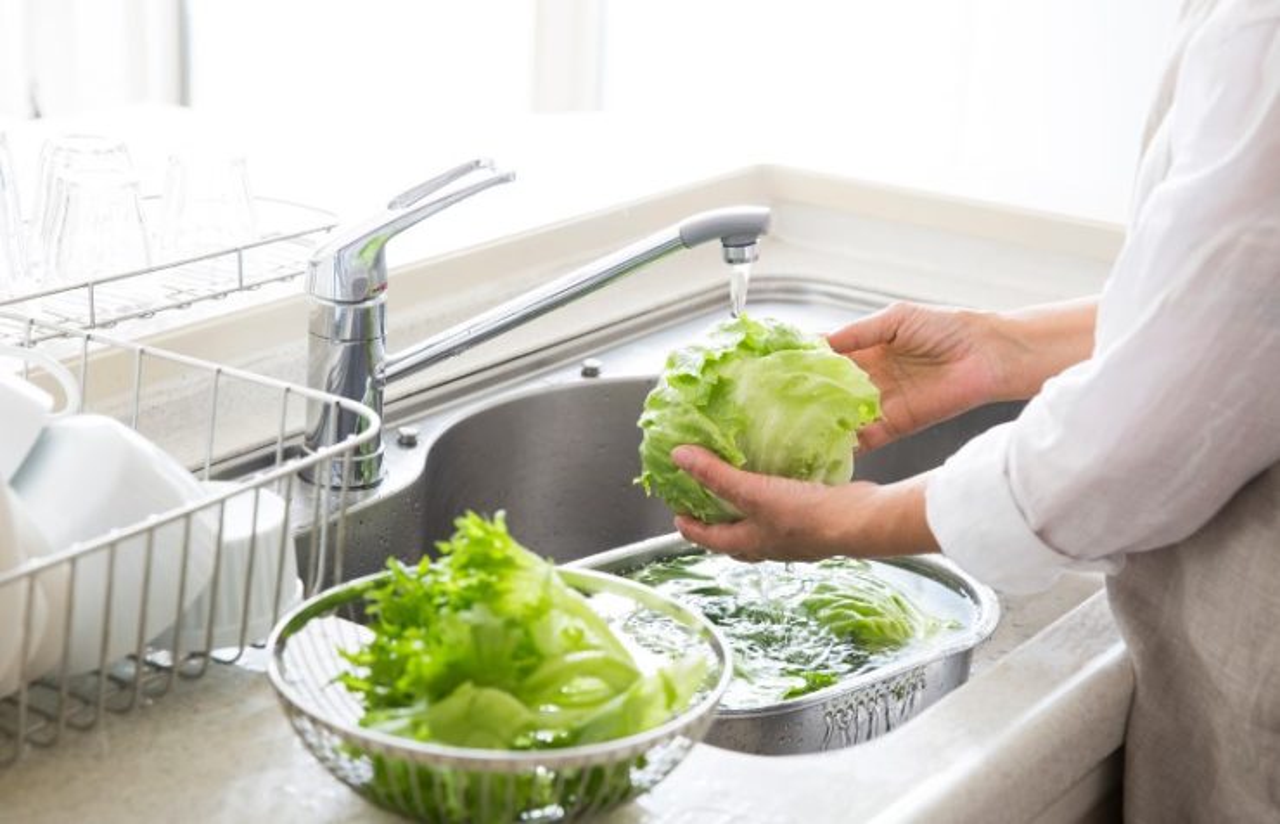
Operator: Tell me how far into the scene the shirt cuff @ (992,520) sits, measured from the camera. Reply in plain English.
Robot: 1.44 m.
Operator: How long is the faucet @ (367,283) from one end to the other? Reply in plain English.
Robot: About 0.30 m, I think.
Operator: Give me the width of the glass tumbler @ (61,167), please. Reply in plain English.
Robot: Roughly 0.06 m.
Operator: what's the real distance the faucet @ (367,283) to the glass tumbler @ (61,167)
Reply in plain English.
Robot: 0.25 m or so.
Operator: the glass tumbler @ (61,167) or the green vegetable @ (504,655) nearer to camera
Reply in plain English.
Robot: It looks like the green vegetable is nearer.
